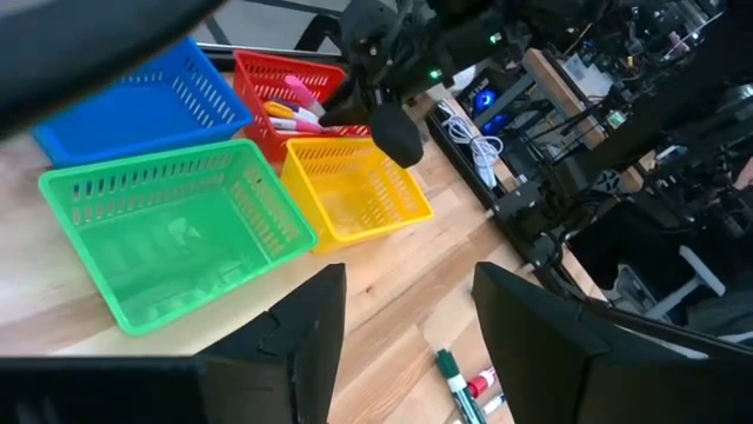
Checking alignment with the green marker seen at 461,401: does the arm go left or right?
Right, no doubt.
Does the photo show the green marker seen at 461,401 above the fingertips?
No.
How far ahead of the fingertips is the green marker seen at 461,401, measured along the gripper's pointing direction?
Estimated 0.197 meters.
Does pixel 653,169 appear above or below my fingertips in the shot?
Pixel 653,169 appears above the fingertips in the shot.
